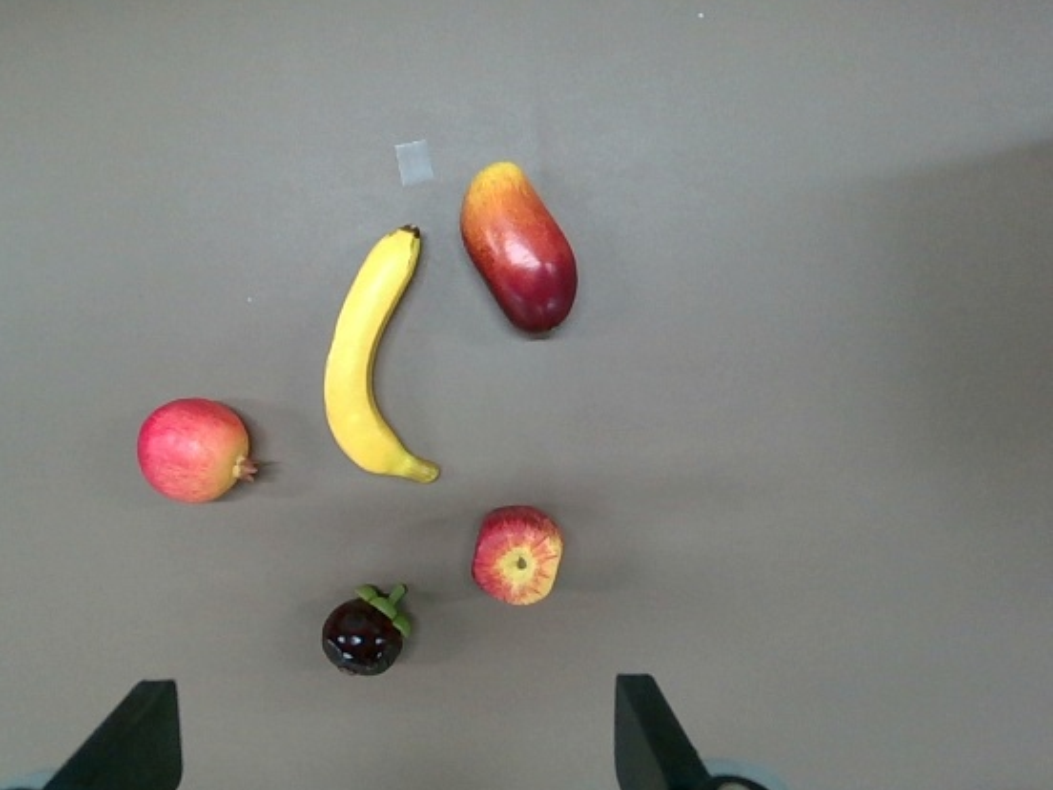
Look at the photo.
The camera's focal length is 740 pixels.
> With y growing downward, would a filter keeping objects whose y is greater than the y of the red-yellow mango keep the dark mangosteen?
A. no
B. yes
B
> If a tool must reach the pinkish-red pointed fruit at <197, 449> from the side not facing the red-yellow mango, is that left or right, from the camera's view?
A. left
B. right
A
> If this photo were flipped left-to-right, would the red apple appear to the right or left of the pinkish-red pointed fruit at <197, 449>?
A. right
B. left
B
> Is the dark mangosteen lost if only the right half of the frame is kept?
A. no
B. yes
B
